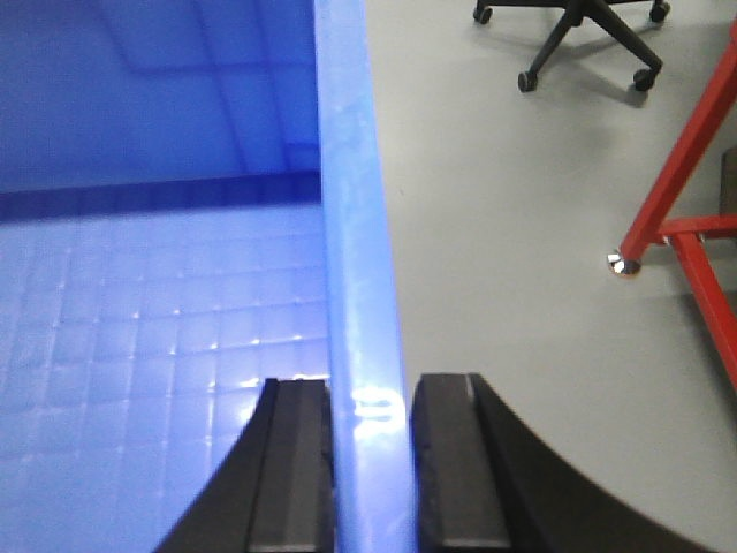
- how far away is the surface at (614,228) from the camera in this shot
In cm, please. Reply in plain English.
- Around 145.5 cm.
- Report the point-to-point distance between the surface at (614,228) and the surface at (424,45). In cm, please. Reply in plain English.
- 93.9 cm or so.
- Quick one: the surface at (364,363) or the surface at (523,254), which is farther out from the camera? Reply in plain English.
- The surface at (523,254) is farther.
- From the camera, how far is the surface at (424,45), in cm? Reply in plain English.
- That's 197.3 cm.
- In this photo, does the surface at (123,403) lie less than 50 cm from the point the shot was taken from? Return a boolean.
- true
- Is it the surface at (258,448) or the surface at (91,93) that's farther from the camera? Reply in plain English.
- The surface at (91,93), by depth.
- Estimate the distance that separates the surface at (258,448) and the surface at (364,363). In cm, please. Reply in plain English.
- About 3.1 cm apart.
